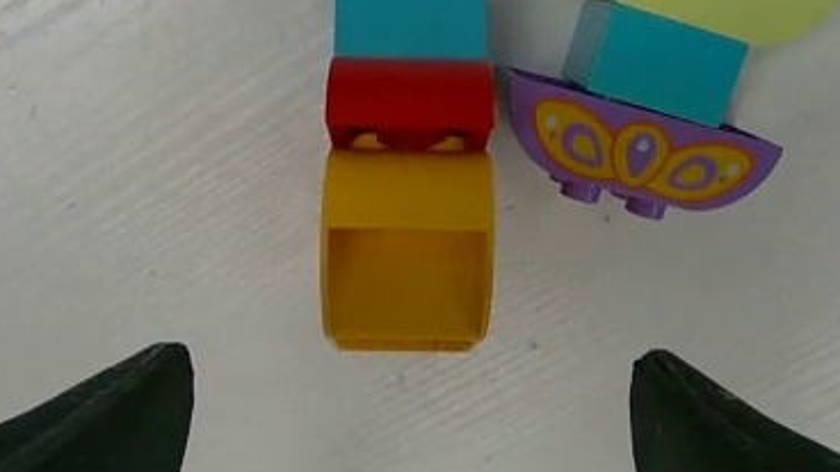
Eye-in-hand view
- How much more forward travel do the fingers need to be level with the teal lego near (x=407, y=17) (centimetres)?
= 7.5
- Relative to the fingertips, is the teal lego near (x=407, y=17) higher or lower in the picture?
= higher
